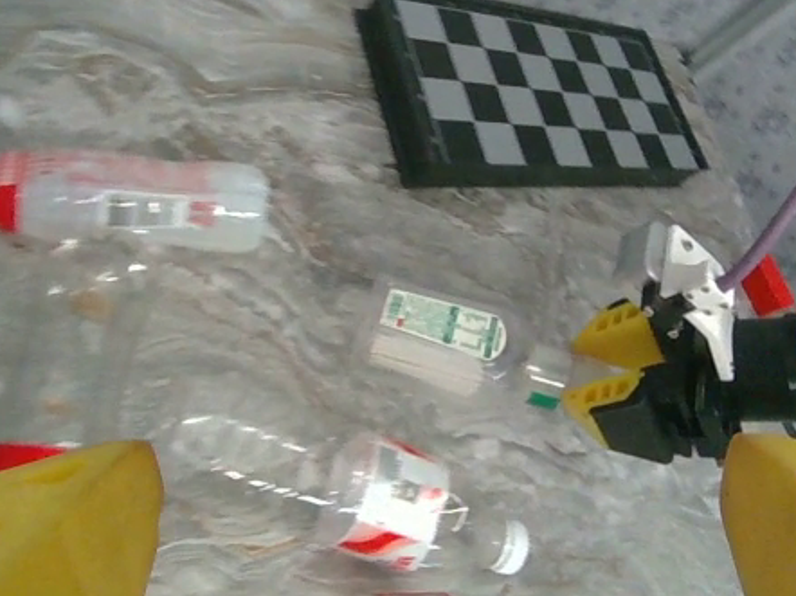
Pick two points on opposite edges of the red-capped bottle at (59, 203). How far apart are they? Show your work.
Actual size ≈ 5.0 cm
Opposite edges: (57, 242), (62, 150)
Size in pixels = √((62 − 57)² + (242 − 150)²) = 92 px
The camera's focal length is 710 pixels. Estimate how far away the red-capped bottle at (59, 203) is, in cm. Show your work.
Depth = focal length × actual size ÷ size in pixels = 710 × 5.0 ÷ 92 = 38.6 cm
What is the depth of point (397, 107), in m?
0.570
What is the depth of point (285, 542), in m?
0.400
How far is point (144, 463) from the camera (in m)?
0.089
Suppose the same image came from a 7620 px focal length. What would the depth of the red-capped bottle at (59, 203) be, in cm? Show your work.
Depth = focal length × actual size ÷ size in pixels = 7620 × 5.0 ÷ 92 = 414.1 cm
